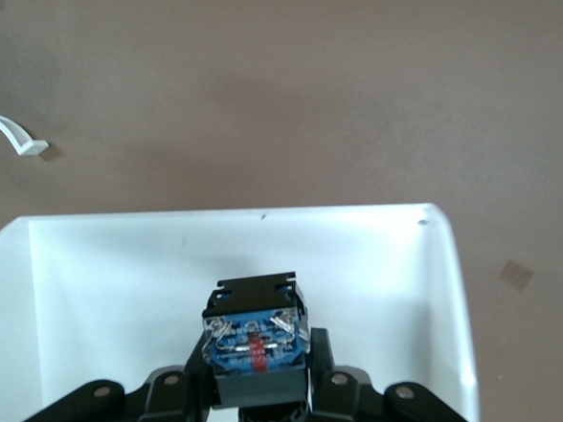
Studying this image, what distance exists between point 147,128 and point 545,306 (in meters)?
0.49

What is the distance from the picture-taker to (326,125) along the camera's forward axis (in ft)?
1.34

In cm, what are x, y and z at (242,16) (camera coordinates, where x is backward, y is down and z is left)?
(-41.6, -21.8, 4.3)

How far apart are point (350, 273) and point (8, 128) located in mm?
460

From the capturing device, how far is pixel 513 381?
0.40 m

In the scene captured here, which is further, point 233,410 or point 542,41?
point 542,41

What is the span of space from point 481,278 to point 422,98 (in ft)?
0.68

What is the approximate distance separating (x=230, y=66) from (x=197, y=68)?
0.126 ft

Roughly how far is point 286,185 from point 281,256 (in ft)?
0.73

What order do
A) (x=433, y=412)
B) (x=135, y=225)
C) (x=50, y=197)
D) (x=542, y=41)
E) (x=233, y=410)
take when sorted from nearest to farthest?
(x=433, y=412), (x=233, y=410), (x=135, y=225), (x=542, y=41), (x=50, y=197)

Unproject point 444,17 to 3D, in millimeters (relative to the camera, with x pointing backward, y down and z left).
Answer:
(-383, -203, -171)

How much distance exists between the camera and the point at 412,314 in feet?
0.60

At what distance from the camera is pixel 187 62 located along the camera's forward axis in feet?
1.41

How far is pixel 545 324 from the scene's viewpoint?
388 mm

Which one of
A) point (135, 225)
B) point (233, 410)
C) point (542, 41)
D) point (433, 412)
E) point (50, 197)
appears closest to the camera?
point (433, 412)

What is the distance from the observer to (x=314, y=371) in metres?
0.12

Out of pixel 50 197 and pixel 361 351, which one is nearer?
pixel 361 351

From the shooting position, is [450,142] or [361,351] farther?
[450,142]

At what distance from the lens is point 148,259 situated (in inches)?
8.42

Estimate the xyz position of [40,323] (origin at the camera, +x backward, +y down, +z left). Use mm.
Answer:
(-223, 68, 144)

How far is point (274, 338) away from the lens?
0.13m

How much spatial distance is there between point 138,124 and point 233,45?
145 mm

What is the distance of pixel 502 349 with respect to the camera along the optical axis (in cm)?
39.7
